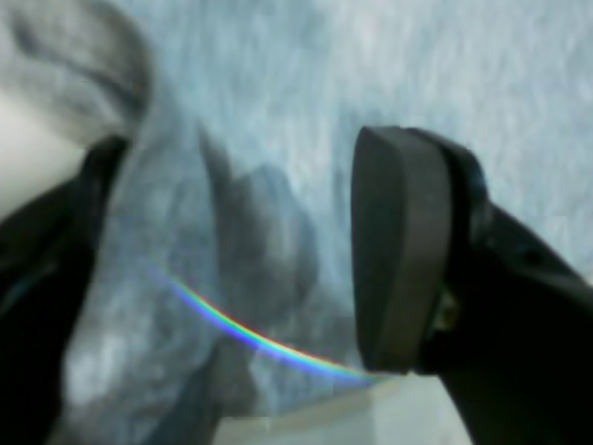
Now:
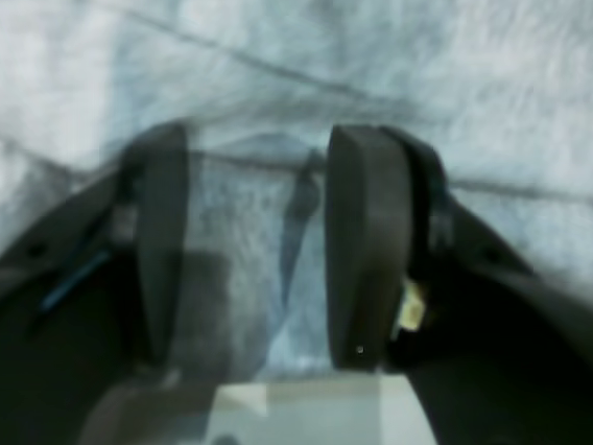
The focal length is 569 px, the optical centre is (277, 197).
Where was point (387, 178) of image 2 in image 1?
moved
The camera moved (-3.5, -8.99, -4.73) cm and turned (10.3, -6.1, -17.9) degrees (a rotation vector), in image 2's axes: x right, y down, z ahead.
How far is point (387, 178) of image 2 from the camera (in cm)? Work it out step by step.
In image 1: it moved, so can't triangulate
Depth ~ 8.9 cm
